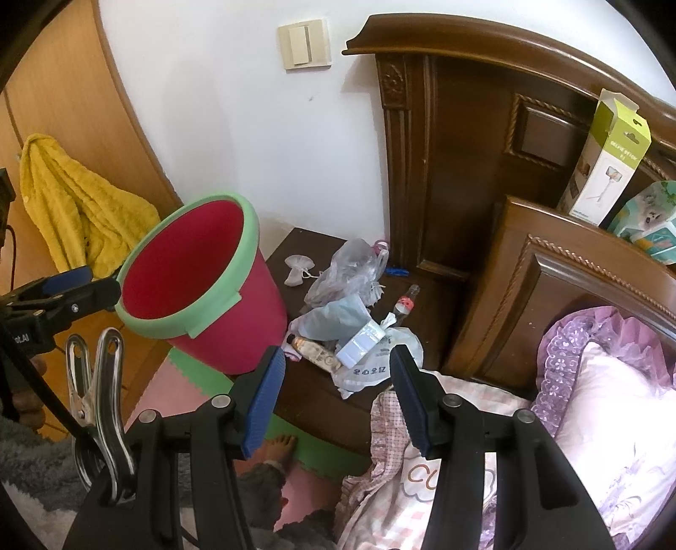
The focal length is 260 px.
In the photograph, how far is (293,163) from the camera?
503mm

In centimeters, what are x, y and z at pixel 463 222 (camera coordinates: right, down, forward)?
(20.6, -10.2, 38.6)

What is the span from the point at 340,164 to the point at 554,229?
37.6cm

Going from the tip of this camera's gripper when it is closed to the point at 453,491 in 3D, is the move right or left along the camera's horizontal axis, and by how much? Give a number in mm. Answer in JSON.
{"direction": "right", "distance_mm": 26}

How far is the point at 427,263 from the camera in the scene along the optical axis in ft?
1.66

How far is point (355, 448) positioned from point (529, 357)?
0.31 m

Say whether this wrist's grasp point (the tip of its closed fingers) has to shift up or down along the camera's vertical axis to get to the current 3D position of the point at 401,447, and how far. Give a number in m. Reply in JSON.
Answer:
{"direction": "down", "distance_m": 0.214}

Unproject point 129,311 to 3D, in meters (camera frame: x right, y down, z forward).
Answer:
(-0.284, 0.037, 0.267)

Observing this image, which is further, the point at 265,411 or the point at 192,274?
the point at 192,274

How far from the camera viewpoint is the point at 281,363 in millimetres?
113

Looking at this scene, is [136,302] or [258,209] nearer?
[136,302]

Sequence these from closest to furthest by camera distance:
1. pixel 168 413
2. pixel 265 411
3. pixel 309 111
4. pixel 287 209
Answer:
1. pixel 265 411
2. pixel 309 111
3. pixel 287 209
4. pixel 168 413

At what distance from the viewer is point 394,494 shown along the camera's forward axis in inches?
11.77

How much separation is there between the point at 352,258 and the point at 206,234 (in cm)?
25.7

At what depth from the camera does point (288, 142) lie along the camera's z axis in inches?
18.18

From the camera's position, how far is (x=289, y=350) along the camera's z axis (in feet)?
1.49

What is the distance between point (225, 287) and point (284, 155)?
14.16 inches

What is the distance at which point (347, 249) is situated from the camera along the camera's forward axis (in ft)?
1.43

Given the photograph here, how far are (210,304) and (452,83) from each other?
38.6cm

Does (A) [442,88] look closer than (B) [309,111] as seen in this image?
Yes

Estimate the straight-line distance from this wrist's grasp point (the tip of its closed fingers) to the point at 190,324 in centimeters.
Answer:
20.7

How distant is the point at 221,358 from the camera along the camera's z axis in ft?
1.17

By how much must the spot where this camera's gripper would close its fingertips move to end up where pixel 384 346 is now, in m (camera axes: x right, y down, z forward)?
(0.065, 0.054, 0.234)

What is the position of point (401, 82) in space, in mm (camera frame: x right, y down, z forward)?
(76, -245, 240)

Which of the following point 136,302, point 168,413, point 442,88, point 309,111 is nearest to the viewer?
point 442,88

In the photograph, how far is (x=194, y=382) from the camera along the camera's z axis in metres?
0.99

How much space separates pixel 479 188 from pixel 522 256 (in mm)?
125
